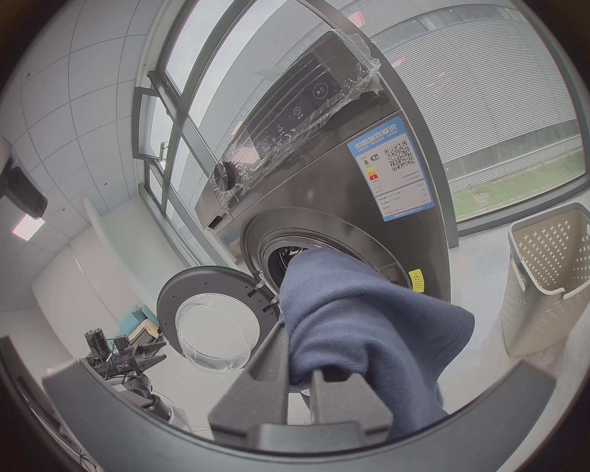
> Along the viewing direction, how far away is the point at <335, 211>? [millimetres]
228 millimetres.
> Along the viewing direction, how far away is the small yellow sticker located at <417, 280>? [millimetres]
214 millimetres.
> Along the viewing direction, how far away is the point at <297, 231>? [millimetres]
307 millimetres.
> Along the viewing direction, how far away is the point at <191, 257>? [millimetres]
3438 millimetres.
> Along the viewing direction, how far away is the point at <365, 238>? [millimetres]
230 millimetres.
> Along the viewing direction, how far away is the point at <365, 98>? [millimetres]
124 millimetres.
